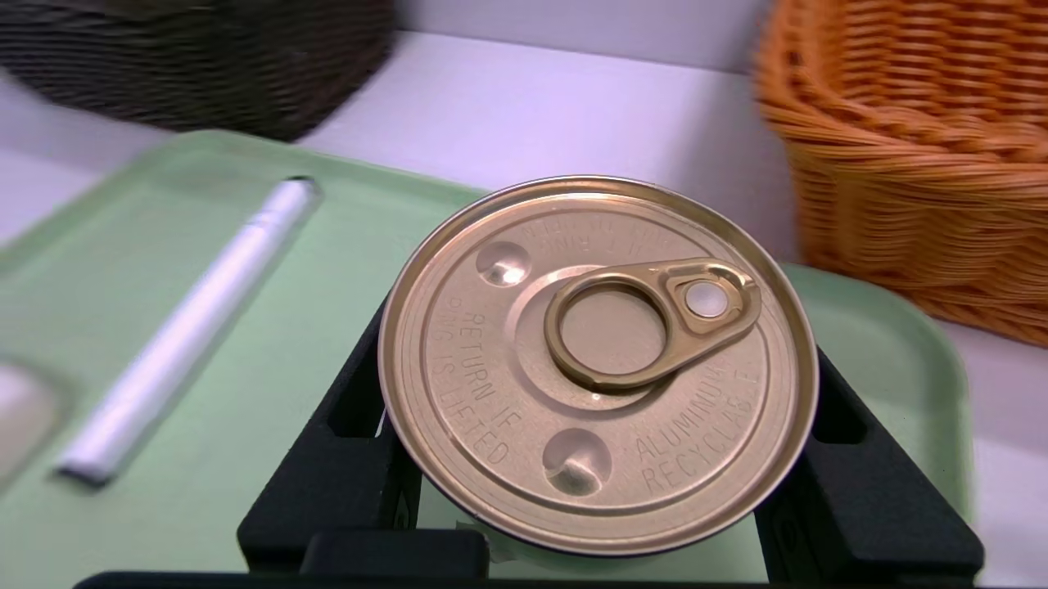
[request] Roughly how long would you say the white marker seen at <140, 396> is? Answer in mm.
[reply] around 149 mm
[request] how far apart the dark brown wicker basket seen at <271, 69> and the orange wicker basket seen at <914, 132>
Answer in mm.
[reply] About 268 mm.
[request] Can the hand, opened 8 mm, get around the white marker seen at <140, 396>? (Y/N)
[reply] N
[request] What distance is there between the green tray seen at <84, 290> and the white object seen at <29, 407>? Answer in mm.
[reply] Approximately 79 mm.
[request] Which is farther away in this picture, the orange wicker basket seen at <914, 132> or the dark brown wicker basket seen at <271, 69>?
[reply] The dark brown wicker basket is further away.
